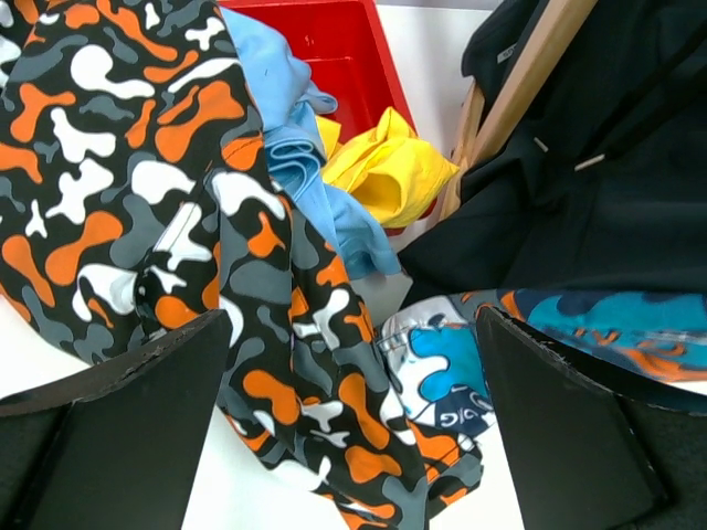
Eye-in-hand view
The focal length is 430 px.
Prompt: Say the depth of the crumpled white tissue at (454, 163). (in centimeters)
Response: No crumpled white tissue visible

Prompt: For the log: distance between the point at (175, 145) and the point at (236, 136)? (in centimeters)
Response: 4.0

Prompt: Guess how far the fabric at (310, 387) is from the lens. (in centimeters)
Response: 30.9

